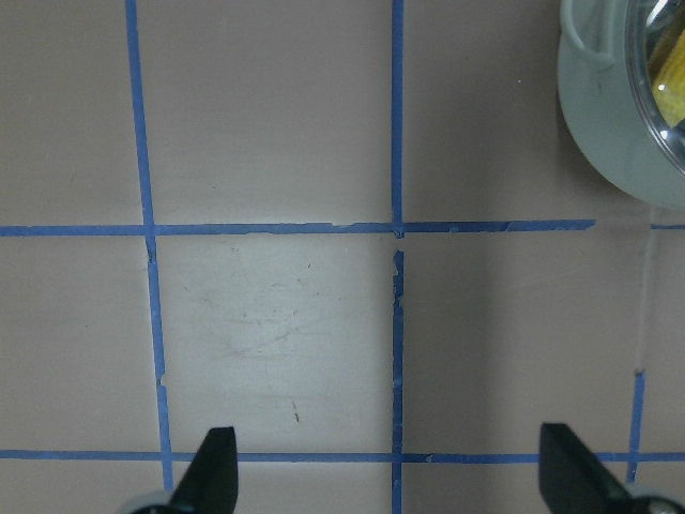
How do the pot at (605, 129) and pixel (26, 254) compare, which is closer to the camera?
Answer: The pot at (605, 129).
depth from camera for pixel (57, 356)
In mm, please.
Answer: 499 millimeters.
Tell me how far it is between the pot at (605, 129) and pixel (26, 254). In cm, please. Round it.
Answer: 52 centimeters.
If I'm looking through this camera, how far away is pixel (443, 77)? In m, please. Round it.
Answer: 0.44 meters.
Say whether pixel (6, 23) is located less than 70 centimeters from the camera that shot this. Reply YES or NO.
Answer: YES.
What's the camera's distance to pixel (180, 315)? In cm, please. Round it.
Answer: 49 centimeters.
